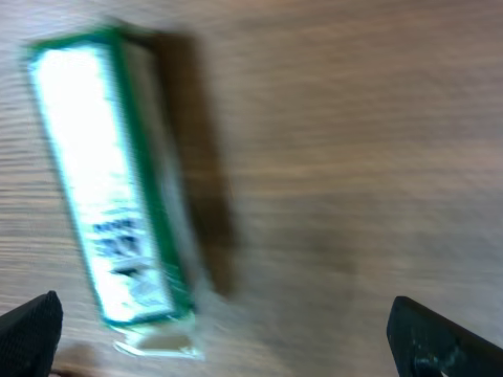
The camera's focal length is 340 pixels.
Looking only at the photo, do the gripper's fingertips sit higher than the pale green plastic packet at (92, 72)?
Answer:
No.
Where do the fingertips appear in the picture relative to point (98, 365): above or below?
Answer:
In the picture, the fingertips are above point (98, 365).
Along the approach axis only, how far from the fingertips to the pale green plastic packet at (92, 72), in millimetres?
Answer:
Looks like 31 mm.
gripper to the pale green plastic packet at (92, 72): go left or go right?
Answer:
Pretty sure it's left.
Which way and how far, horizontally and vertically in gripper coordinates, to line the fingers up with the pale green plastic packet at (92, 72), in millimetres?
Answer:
Go 38 mm left and 61 mm up.
